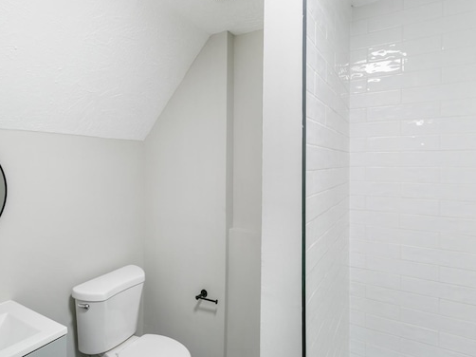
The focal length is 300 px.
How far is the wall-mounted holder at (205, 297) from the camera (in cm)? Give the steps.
Opposite edges: (195, 296), (218, 301)
Real size ~ 15.3 cm
Size in pixels = sqrt((218 - 195)**2 + (301 - 296)**2) = 24 px
Distance = focal length * real size / size in pixels = 300 * 15.3 / 24 = 191.2 cm
